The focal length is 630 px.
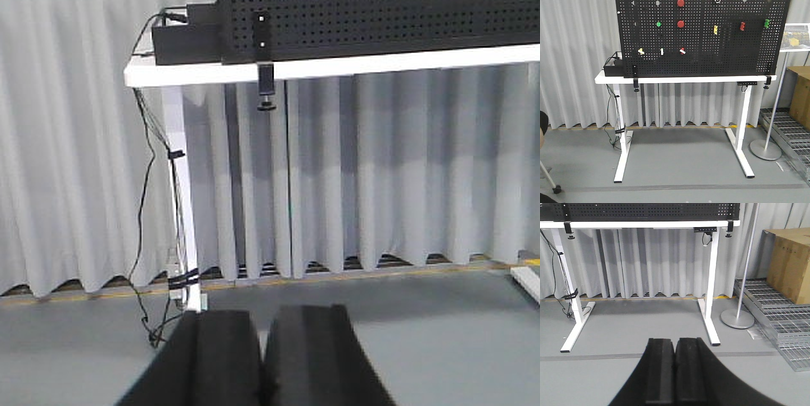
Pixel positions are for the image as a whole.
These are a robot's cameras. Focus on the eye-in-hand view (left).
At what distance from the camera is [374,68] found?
1.181m

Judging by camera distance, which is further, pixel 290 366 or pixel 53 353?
pixel 53 353

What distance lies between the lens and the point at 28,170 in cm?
192.8

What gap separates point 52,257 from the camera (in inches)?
80.75

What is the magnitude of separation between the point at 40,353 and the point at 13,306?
327mm

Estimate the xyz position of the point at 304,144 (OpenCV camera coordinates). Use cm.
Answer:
(10.6, -18.4, 195.5)

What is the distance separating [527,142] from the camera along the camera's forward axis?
6.631 feet

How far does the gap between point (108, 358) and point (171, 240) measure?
45.3 centimetres

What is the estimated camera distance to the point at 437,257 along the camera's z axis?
2183 millimetres

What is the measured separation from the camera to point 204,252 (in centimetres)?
208.7

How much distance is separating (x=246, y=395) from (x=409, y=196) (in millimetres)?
2013

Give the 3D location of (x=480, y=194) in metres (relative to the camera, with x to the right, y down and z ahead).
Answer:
(0.690, -0.030, 2.089)

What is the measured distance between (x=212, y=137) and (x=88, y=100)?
0.388 meters

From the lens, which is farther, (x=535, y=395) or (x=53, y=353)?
(x=53, y=353)

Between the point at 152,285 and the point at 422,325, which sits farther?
the point at 152,285

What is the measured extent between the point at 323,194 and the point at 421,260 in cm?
41.1

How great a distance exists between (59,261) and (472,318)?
130.6cm

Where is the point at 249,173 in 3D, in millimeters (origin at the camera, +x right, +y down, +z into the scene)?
(-62, -92, 1953)

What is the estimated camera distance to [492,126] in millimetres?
2013

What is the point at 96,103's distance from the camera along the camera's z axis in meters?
1.869

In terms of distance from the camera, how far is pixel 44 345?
5.975 feet

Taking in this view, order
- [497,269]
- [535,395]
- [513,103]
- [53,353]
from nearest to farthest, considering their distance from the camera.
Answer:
[535,395] → [53,353] → [513,103] → [497,269]

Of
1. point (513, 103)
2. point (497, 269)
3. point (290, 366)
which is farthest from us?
point (497, 269)
